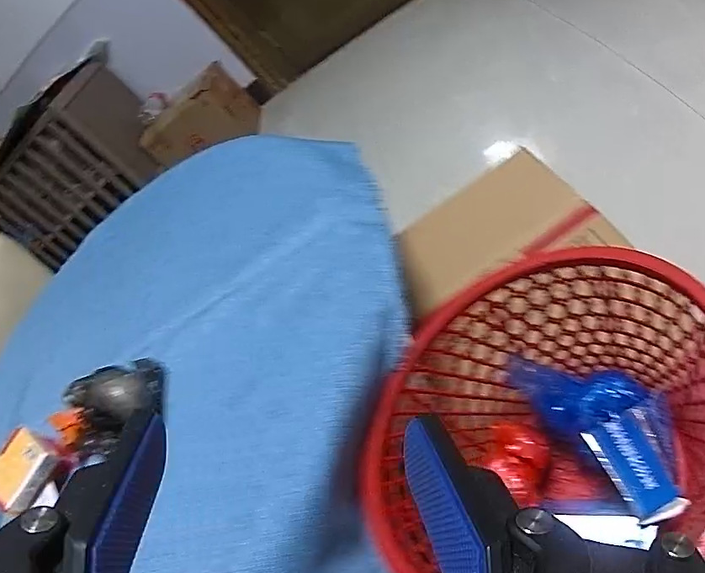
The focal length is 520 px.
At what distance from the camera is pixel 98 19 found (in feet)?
7.41

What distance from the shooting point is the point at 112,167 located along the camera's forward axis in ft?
7.14

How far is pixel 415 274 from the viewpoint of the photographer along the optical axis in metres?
0.59

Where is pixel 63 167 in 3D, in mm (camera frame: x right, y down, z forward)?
(-1342, -565, 2123)

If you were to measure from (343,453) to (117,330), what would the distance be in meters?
0.39

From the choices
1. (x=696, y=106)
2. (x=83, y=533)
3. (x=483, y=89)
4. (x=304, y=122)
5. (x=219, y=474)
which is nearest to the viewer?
(x=83, y=533)

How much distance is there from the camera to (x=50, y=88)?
199.5 centimetres

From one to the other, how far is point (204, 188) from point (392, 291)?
411 millimetres

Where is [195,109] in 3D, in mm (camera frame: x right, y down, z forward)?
(-721, -836, 2265)

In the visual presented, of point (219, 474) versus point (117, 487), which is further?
point (219, 474)

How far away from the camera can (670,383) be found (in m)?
0.33

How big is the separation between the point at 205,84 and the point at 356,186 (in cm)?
214.4

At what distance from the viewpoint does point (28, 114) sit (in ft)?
6.23

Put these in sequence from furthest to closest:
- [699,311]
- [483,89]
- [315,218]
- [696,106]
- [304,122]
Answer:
[304,122], [483,89], [696,106], [315,218], [699,311]

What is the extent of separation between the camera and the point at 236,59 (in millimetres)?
2549

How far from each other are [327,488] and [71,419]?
30.9 cm

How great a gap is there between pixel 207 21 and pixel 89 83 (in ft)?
2.26

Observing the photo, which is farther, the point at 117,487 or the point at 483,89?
the point at 483,89

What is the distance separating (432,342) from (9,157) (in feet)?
7.94

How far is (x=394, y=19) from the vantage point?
7.902ft

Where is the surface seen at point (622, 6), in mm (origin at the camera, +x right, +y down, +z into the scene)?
(935, -910, 1380)

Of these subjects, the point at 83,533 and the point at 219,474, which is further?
the point at 219,474

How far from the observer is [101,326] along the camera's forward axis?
2.023 feet
